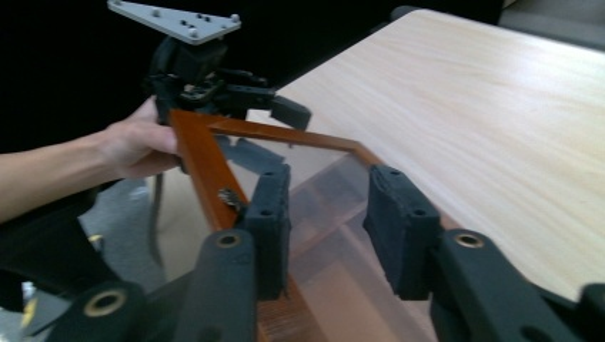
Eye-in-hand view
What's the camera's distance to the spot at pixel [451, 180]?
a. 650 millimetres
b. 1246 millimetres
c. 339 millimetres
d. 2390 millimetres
c. 339 millimetres
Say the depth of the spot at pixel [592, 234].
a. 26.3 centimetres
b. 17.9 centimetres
a. 26.3 centimetres
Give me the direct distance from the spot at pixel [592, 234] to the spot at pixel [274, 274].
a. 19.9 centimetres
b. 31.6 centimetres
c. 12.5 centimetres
b. 31.6 centimetres
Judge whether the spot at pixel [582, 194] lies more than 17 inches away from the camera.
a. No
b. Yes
a. No
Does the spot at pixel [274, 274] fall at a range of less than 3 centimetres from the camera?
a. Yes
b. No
b. No
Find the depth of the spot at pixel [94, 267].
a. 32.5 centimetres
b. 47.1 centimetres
b. 47.1 centimetres
